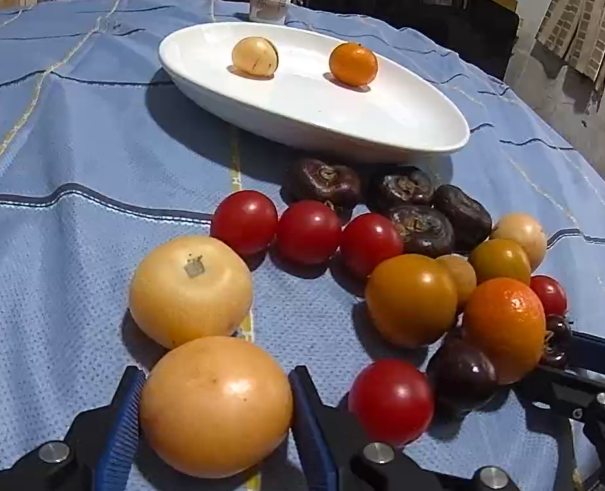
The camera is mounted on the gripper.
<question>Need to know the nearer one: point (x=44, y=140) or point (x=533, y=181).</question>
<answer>point (x=44, y=140)</answer>
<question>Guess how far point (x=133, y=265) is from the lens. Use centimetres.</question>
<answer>15.8</answer>
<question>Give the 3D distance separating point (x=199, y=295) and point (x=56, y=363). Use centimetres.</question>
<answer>5.8</answer>
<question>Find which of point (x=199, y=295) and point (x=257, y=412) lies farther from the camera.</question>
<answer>point (x=199, y=295)</answer>
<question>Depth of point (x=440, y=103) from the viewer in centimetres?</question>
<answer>34.6</answer>
